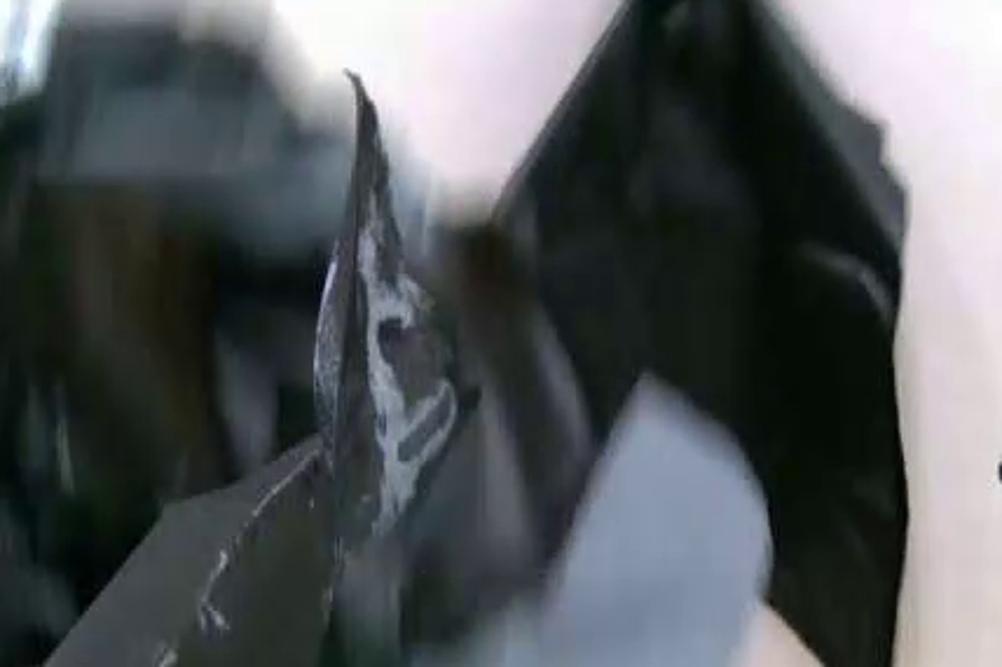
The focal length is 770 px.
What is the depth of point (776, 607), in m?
0.561
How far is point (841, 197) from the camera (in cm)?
41.4
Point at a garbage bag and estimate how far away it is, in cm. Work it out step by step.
Location: (703, 207)
Opposite edges: (576, 367), (904, 218)
Apparent size = √((904 − 576)² + (367 − 218)²) = 360 px
Real size ≈ 21.8 cm
Distance from the camera = focal length × real size ÷ apparent size = 770 × 21.8 ÷ 360 = 46.6 cm
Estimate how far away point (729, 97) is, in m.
0.448
